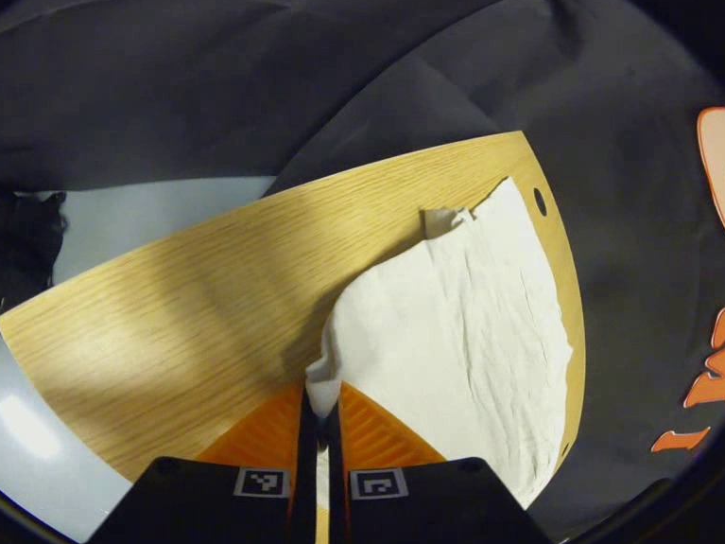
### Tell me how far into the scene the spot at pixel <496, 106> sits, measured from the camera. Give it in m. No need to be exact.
0.52 m

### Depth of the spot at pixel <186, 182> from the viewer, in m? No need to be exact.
0.73 m

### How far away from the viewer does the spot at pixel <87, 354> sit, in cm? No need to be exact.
9 cm

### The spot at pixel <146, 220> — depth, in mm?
654 mm

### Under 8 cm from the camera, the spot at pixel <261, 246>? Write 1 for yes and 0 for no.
0

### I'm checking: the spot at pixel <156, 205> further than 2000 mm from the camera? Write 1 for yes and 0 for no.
0

